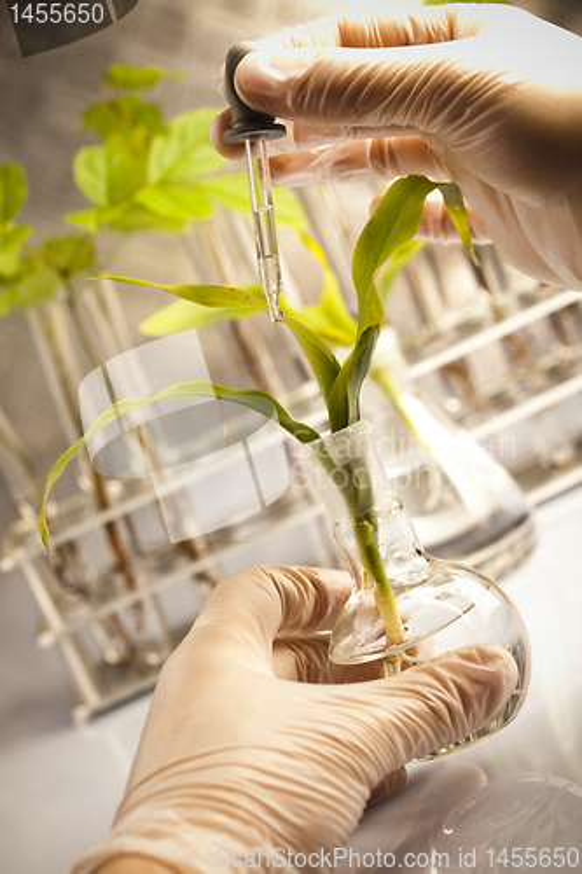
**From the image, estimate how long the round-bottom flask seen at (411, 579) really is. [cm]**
12.6

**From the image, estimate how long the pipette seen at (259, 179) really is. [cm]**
10.0

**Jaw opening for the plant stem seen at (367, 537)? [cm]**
0.8

